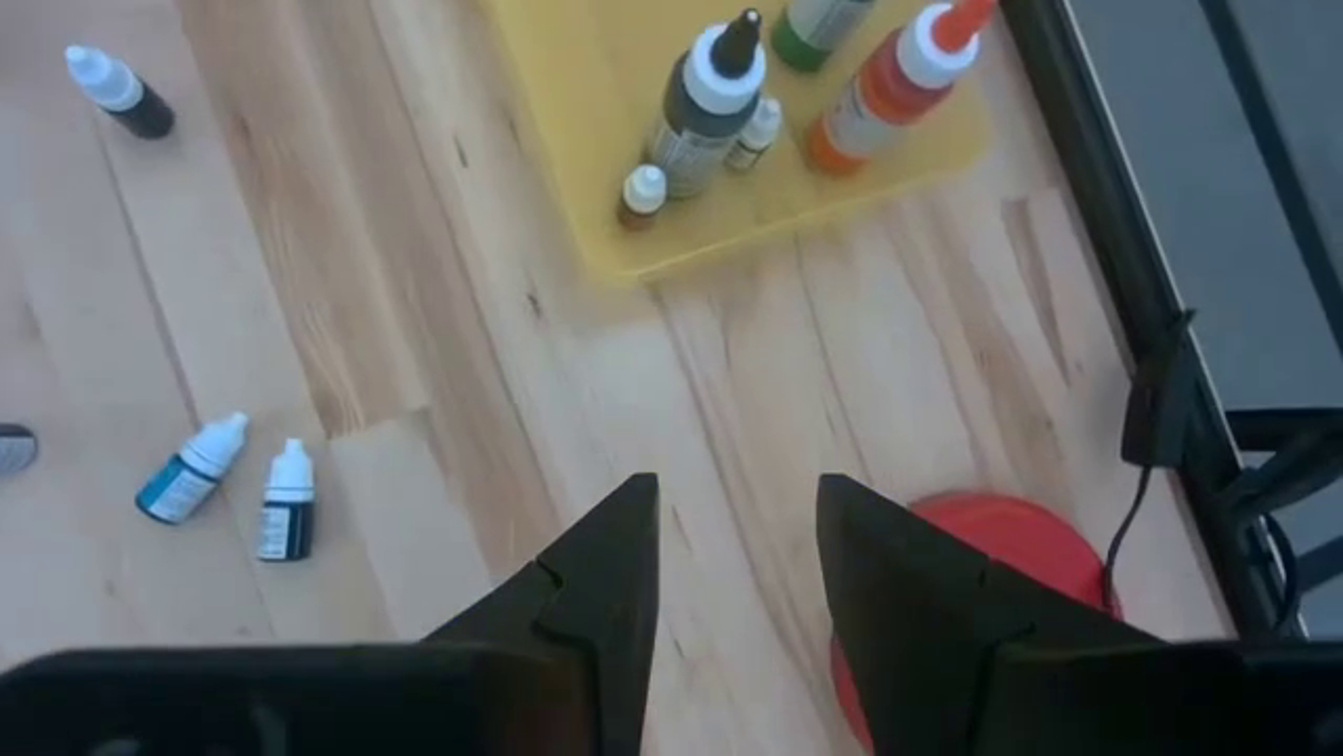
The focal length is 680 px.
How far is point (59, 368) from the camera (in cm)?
27.1
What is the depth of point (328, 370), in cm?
29.1
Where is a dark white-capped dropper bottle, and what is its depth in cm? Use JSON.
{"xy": [105, 76], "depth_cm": 24.9}
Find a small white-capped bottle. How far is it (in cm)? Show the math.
Position in the image: (175, 492)
Edge pixels: (181, 451), (217, 487)
Span in the image = √((217 - 181)² + (487 - 451)²) = 51 px
True span ≈ 1.9 cm
Distance = focal length × true span / span in the image = 680 × 1.9 / 51 = 25.3 cm
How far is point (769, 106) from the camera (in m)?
0.29
